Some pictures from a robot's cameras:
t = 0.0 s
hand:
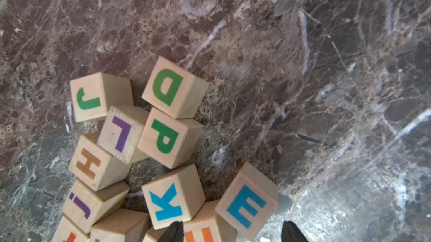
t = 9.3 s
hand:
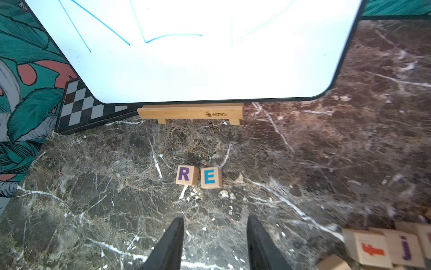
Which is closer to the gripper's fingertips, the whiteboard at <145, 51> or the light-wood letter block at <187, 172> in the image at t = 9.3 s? the light-wood letter block
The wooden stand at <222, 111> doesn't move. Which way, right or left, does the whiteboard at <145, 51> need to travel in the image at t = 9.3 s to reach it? right
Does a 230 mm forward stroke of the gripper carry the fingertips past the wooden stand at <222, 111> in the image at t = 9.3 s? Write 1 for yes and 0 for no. 1
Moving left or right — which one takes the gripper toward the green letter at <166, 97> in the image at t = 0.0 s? left
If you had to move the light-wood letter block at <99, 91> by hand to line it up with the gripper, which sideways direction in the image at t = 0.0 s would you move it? right
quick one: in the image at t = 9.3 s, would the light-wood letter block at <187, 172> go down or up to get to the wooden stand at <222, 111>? up
